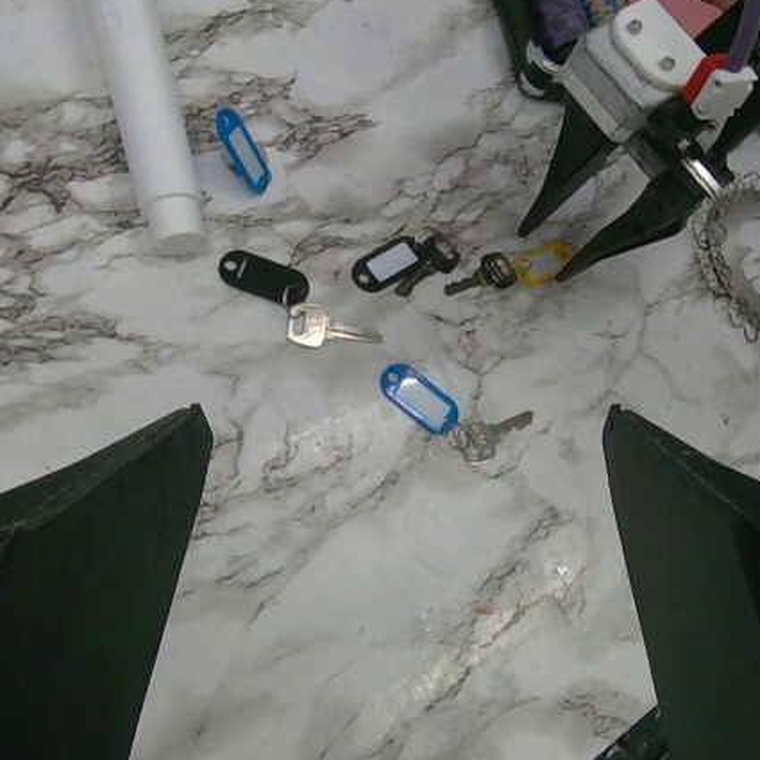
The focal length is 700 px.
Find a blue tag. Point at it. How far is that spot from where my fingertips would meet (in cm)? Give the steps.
Where the fingertips would meet: at (403, 427), depth ≈ 14.9 cm
Blue tag: at (244, 156), depth ≈ 37.8 cm
Ahead = object depth - fingertip depth = 37.8 - 14.9 = 22.9 cm
Right of the fingertips ≈ -9.6 cm
Down from the fingertips ≈ -11.8 cm
Distance = √(ahead² + right² + down²) = √(22.9² + (-9.6)² + (-11.8)²) = 27.5 cm
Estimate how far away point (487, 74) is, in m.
0.50
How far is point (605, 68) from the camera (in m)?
0.27
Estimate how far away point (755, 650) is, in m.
0.08
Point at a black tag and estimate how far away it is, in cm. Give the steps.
Pixel: (247, 272)
Opposite edges: (220, 261), (307, 294)
Span in the image = √((307 - 220)² + (294 - 261)²) = 93 px
Physical span ≈ 4.9 cm
Depth = focal length × physical span / span in the image = 700 × 4.9 / 93 = 36.9 cm
